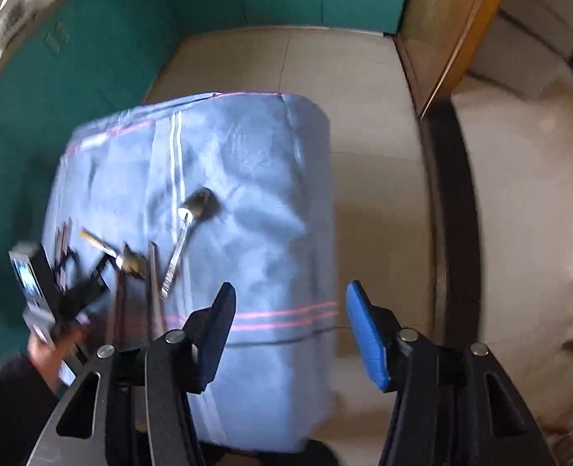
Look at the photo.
- the depth at point [266, 408]? (in cm)
- It's about 25.9 centimeters away.
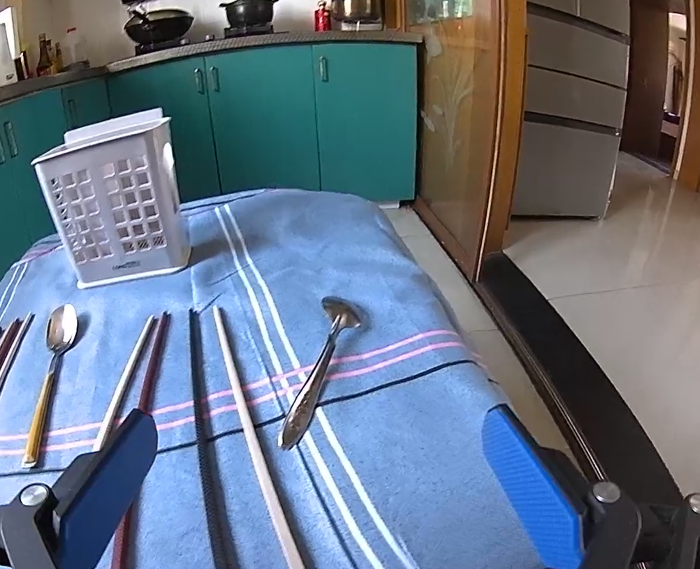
- the depth at point [22, 455]? (in cm)
- It's about 18.6 centimeters away.
